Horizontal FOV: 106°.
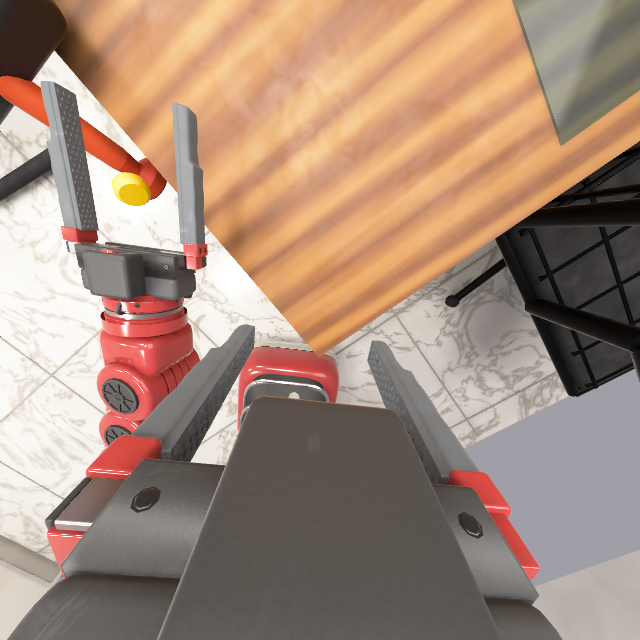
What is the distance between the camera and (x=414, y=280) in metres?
0.321

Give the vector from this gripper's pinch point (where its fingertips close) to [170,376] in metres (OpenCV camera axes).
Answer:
(-0.149, 0.042, 0.078)

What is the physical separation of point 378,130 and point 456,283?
3.300ft

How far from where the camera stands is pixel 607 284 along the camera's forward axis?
0.561m

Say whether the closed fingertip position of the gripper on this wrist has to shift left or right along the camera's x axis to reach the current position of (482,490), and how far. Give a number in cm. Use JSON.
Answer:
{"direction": "right", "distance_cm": 5.2}

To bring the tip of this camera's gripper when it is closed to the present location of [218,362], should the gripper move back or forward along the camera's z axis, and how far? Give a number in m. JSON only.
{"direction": "back", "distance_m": 0.055}

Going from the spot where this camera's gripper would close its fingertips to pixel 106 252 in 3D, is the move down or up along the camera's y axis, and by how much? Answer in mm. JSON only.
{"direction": "up", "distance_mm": 68}

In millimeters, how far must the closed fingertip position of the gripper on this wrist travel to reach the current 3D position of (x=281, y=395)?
855

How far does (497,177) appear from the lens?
279 mm

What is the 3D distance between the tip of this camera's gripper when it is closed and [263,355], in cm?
89.2

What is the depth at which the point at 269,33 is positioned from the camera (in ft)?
0.768

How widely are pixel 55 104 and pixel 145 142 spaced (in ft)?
0.325

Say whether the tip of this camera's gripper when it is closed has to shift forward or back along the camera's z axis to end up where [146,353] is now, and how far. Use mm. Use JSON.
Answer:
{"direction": "forward", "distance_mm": 48}

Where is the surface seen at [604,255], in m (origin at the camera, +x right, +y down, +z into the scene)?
(0.643, -0.146, 0.538)

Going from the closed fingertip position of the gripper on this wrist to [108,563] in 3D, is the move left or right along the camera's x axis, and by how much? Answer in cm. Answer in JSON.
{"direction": "left", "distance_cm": 2.9}

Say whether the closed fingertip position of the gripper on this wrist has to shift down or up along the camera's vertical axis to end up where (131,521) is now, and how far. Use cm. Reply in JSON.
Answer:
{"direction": "down", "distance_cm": 2.0}

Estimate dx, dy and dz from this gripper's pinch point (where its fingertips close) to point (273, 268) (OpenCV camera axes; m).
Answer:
(-0.056, -0.084, 0.145)

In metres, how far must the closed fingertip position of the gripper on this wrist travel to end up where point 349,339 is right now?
1.033

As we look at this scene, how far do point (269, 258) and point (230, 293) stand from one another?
86.5 cm

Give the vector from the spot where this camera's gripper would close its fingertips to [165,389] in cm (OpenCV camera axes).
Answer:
(-15.0, 5.3, 7.1)
